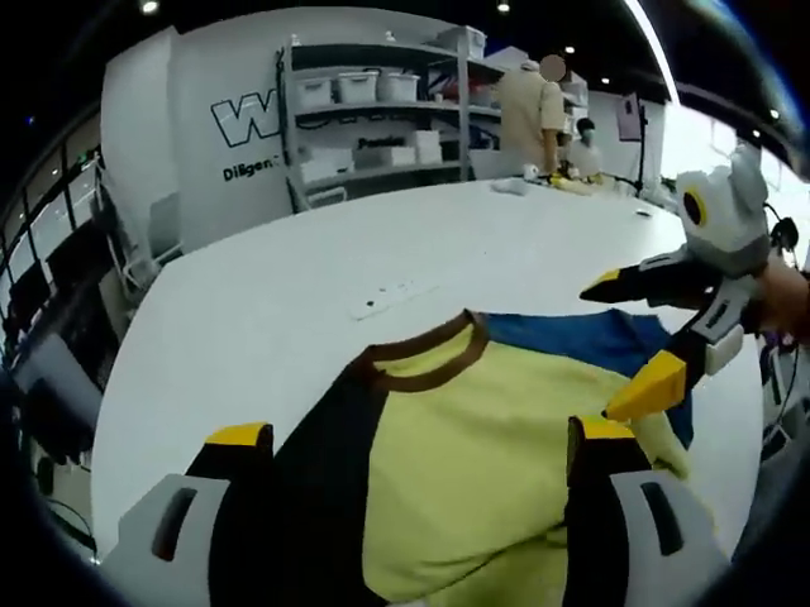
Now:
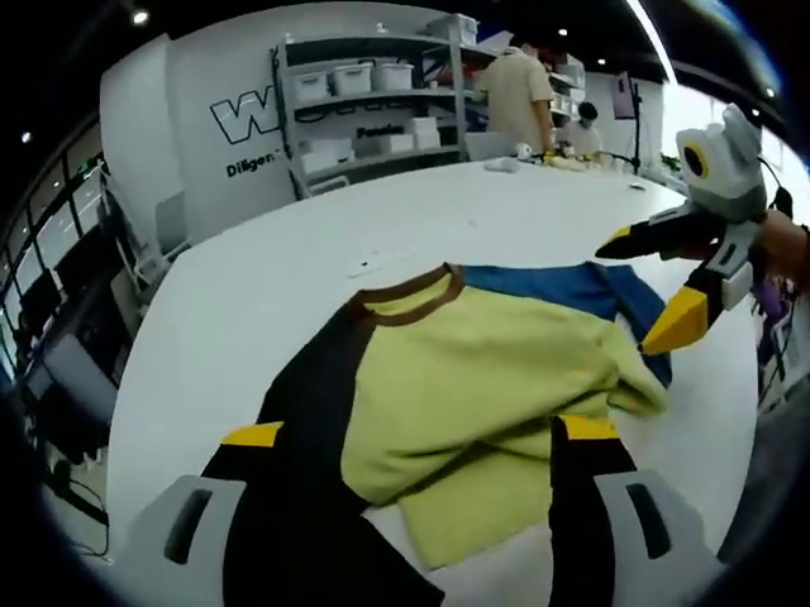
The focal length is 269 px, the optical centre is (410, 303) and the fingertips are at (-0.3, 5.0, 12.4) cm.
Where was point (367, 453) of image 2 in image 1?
[390, 556]
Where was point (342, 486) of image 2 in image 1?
[360, 585]
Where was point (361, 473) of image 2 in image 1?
[383, 576]
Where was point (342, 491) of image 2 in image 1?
[361, 587]
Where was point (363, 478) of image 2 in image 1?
[386, 582]
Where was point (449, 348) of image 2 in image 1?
[474, 423]
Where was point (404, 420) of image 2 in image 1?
[428, 517]
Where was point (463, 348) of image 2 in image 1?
[490, 423]
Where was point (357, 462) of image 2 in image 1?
[379, 564]
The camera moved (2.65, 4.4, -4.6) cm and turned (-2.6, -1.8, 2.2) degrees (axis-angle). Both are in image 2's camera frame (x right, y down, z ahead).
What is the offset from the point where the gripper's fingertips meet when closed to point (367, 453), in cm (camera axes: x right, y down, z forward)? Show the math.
Match in image 1: (390, 556)
Lens distortion: too large to triangulate
Estimated depth: about 15.3 cm
Right of the camera: about -2.8 cm
Down from the camera: about 9.7 cm
From the fingertips = (right, down, depth) - fingertips = (-2.8, 9.7, 15.3) - (-0.3, 5.0, 12.4) = (-2.5, 4.7, 2.9) cm
Between the fingers? no
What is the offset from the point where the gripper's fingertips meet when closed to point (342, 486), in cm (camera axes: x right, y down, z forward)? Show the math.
Match in image 1: (360, 585)
Lens distortion: too large to triangulate
Estimated depth: about 14.4 cm
Right of the camera: about -4.5 cm
Down from the camera: about 12.1 cm
From the fingertips = (right, down, depth) - fingertips = (-4.5, 12.1, 14.4) - (-0.3, 5.0, 12.4) = (-4.2, 7.1, 2.0) cm
Between the fingers? no
